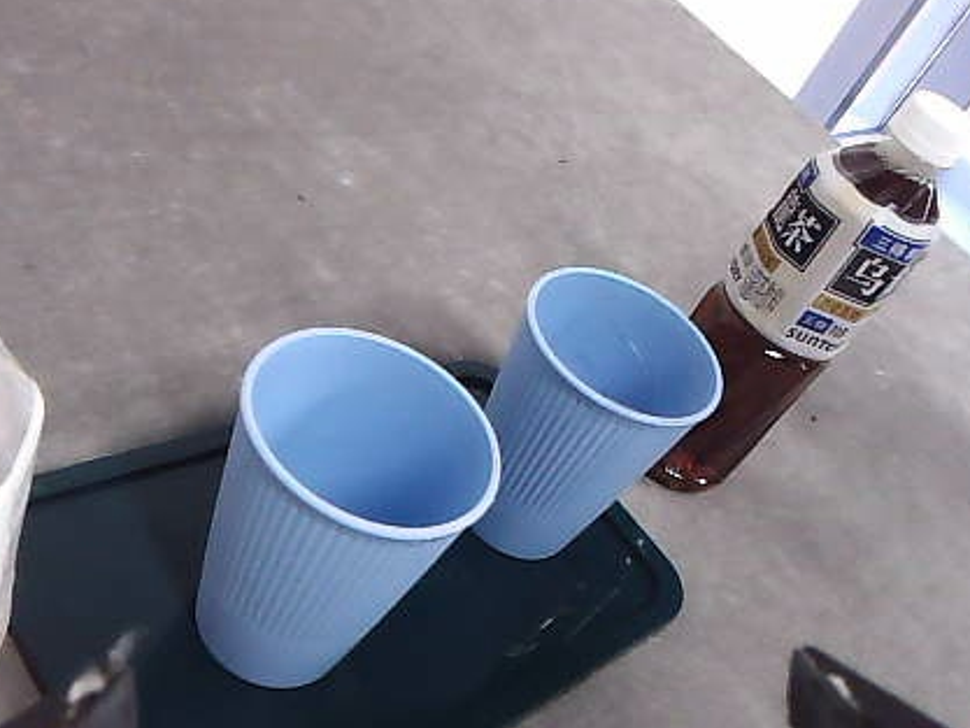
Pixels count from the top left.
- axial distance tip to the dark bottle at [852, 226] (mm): 330
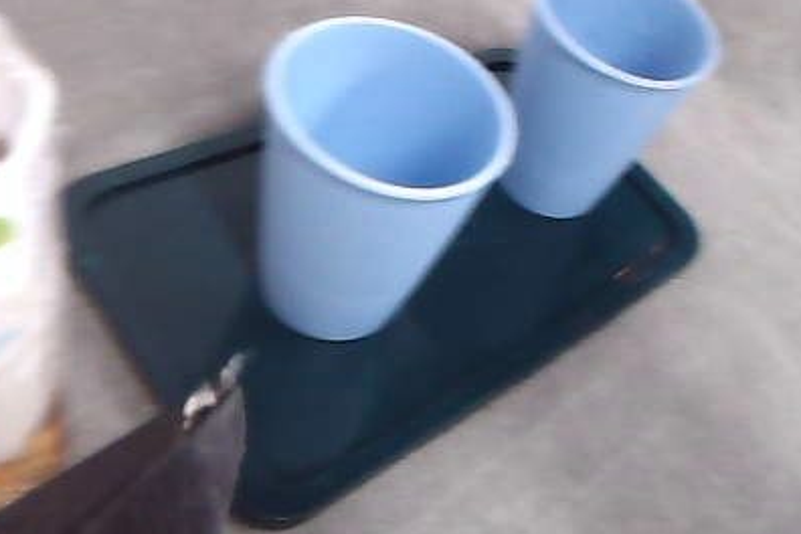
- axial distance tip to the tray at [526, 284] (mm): 275
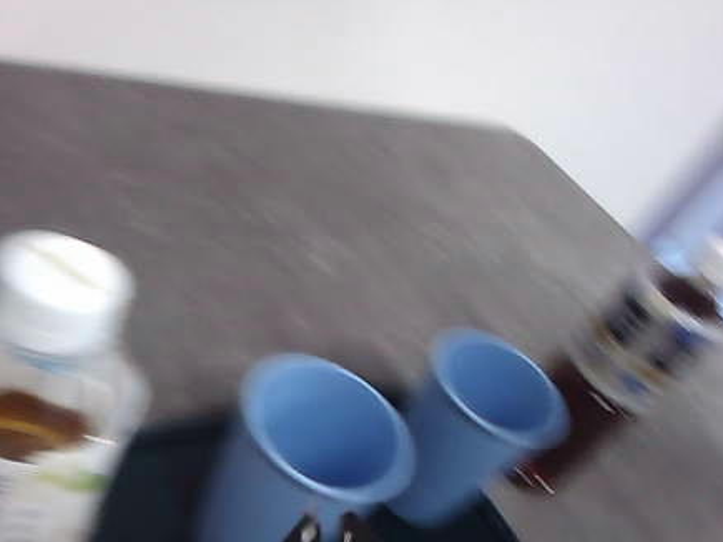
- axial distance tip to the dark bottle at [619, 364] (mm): 347
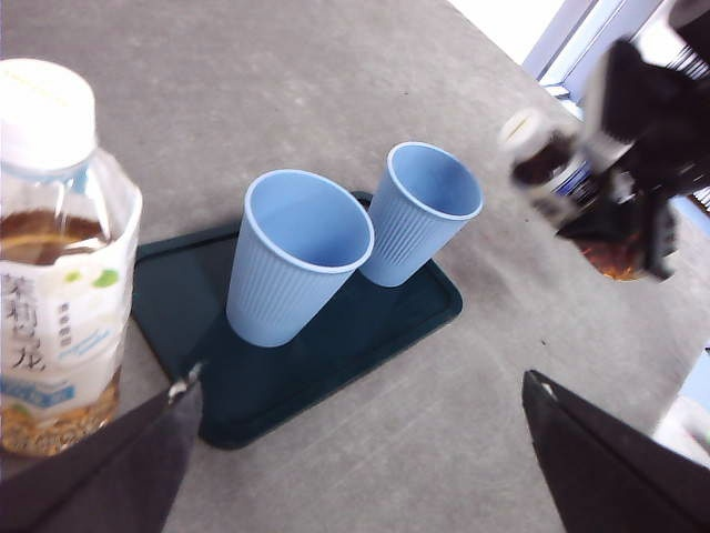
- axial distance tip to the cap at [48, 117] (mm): 43
